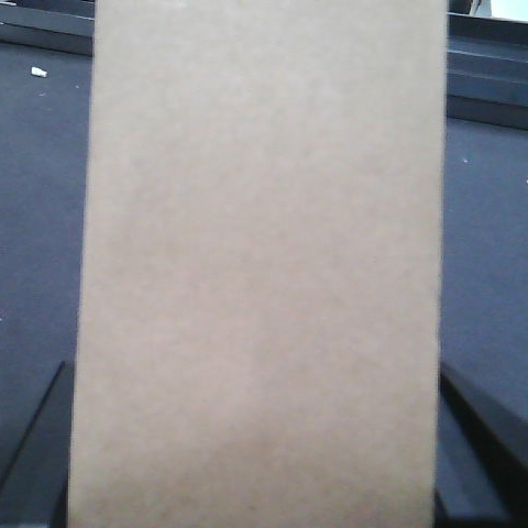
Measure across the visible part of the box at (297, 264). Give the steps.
Physical span ≈ 5.4 cm
Edge pixels: (83, 259), (440, 268)
Apparent span = √((440 − 83)² + (268 − 259)²) = 357 px
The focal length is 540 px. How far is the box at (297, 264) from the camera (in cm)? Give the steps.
Depth = focal length × physical span / apparent span = 540 × 5.4 / 357 = 8.2 cm
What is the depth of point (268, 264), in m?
0.08
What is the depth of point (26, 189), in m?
0.71
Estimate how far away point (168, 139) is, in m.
0.08
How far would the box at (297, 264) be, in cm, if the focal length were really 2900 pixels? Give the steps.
Depth = focal length × physical span / apparent span = 2900 × 5.4 / 357 = 43.9 cm
